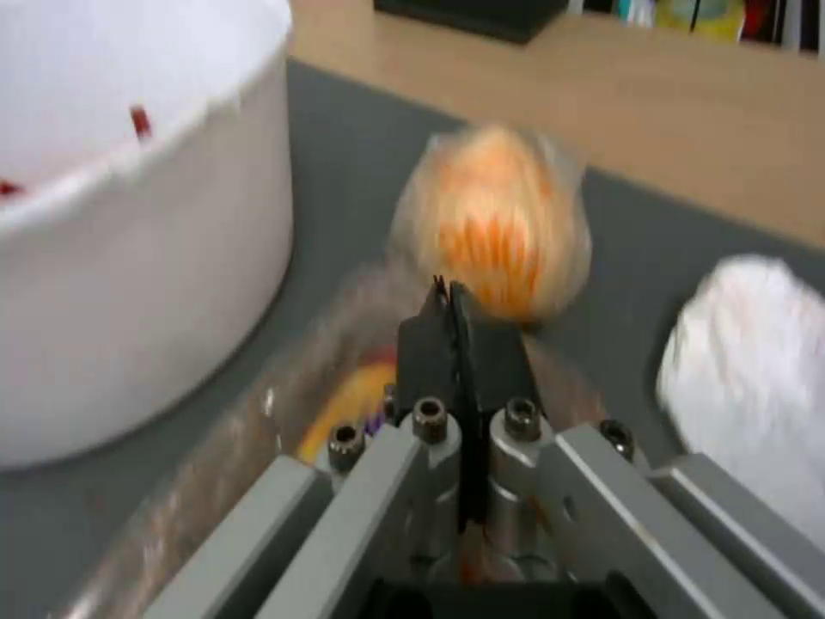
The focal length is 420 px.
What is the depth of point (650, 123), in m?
0.317
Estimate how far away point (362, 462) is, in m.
0.078
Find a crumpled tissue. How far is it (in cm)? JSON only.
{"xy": [748, 379], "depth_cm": 16.3}
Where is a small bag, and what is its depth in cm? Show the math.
Pixel: (495, 220)
Opposite edges: (414, 171), (590, 262)
Apparent size = √((590 - 414)² + (262 - 171)²) = 198 px
Actual size ≈ 8.5 cm
Distance from the camera = focal length × actual size / apparent size = 420 × 8.5 / 198 = 18.0 cm
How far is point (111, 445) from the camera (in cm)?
17.3
